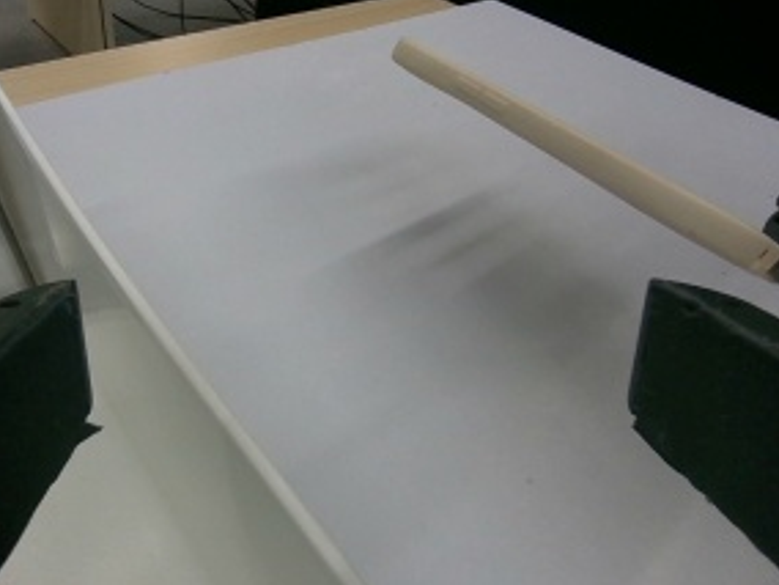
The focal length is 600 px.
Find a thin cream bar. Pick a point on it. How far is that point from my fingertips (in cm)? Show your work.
Where the fingertips would meet: at (362, 300), depth: about 11.4 cm
Thin cream bar: at (569, 149), depth: about 21.4 cm
Ahead = object depth - fingertip depth = 21.4 - 11.4 = 10.0 cm
Right of the fingertips: about 8.3 cm
Down from the fingertips: about -4.8 cm
Total distance = sqrt(ahead^2 + right^2 + down^2) = sqrt(10.0^2 + 8.3^2 + (-4.8)^2) = 13.9 cm
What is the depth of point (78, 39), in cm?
174.7
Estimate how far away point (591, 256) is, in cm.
33.4
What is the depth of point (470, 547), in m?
0.20
